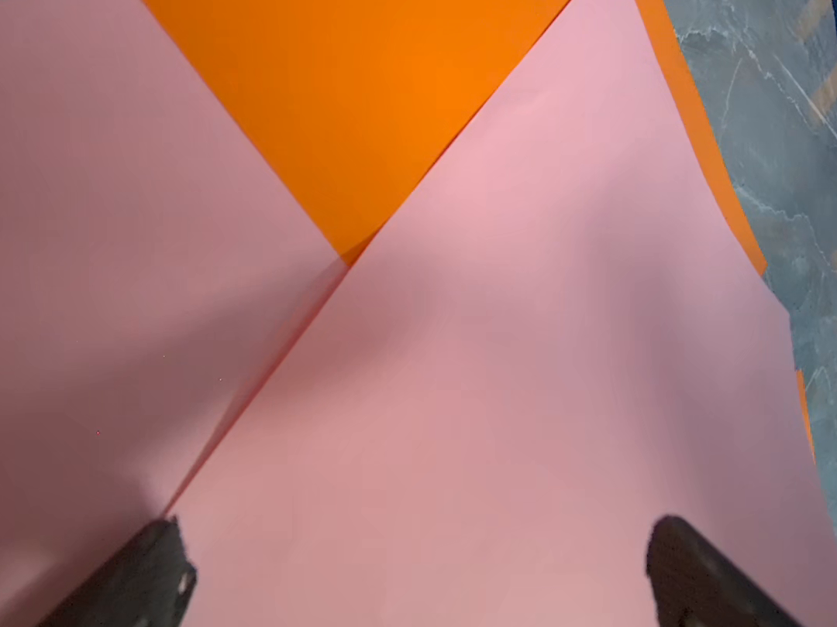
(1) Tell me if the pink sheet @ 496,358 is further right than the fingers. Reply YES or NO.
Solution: YES
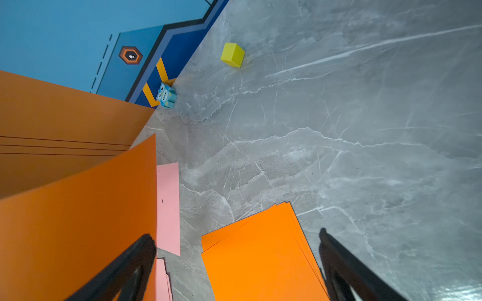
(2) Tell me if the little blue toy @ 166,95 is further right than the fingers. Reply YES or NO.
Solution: NO
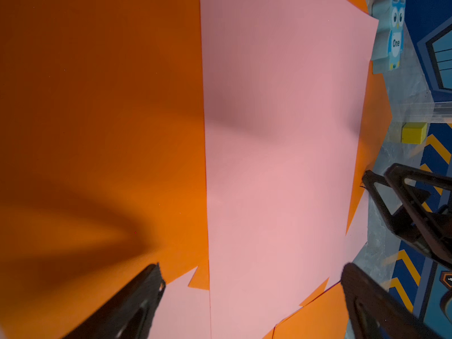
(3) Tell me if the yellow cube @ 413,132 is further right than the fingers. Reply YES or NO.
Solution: YES
